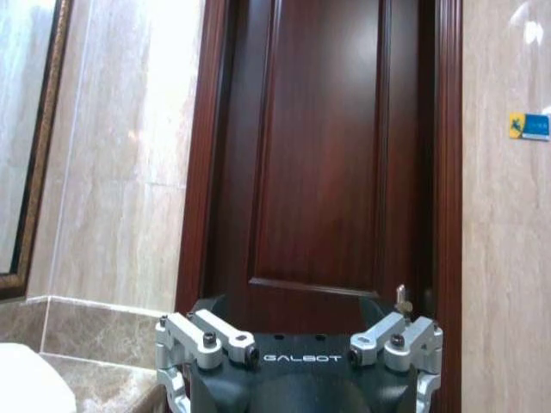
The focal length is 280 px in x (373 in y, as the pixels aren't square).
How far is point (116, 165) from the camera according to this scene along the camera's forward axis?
863 millimetres

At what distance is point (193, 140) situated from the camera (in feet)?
2.767

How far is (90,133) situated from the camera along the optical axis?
0.878m

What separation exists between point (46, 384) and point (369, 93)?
1.012 meters

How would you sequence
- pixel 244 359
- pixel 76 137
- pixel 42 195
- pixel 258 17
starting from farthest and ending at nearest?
pixel 258 17
pixel 76 137
pixel 42 195
pixel 244 359

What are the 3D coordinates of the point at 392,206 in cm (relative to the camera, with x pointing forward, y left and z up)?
(92.7, -37.2, 0.5)

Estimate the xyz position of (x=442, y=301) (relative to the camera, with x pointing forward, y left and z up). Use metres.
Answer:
(0.786, -0.459, -0.196)

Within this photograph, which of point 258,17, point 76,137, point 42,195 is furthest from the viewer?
point 258,17

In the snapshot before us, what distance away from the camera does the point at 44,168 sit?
757 mm

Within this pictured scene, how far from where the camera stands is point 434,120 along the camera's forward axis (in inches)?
34.59

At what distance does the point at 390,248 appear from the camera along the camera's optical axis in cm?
91.2

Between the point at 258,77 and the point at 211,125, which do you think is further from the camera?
the point at 258,77

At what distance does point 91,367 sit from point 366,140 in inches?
37.61

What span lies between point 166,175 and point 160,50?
1.051ft

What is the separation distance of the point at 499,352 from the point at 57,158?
1345mm

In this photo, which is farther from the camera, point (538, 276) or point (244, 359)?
point (538, 276)

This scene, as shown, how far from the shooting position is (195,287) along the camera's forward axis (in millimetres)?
797

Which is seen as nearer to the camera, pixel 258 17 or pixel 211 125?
pixel 211 125

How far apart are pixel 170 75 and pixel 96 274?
0.510 meters

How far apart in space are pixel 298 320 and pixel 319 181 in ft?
1.133

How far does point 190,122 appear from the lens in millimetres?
882

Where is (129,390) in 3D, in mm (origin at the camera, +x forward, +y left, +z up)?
(668, 359, -326)

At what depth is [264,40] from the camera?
100.5cm
